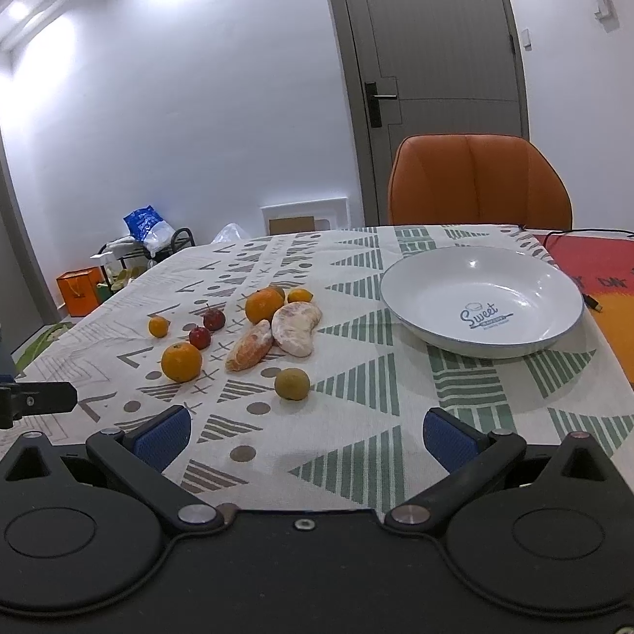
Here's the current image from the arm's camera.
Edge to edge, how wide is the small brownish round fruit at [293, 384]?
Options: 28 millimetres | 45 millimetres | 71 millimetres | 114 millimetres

28 millimetres

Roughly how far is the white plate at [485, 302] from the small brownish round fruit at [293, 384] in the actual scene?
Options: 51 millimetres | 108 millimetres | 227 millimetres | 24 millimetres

227 millimetres

